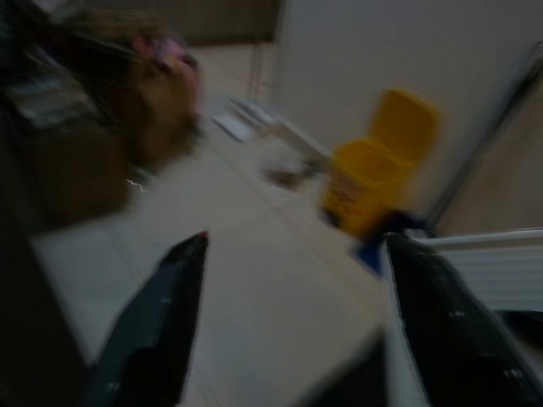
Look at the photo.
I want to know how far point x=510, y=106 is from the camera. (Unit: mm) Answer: Point x=510, y=106 sits about 889 mm away.
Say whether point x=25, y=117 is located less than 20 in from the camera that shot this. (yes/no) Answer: no
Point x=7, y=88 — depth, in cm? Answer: 89 cm.
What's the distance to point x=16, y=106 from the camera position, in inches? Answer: That's 35 in.
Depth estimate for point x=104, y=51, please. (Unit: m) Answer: It's about 1.00 m away.
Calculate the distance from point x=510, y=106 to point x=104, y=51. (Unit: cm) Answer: Around 116 cm, point to point.
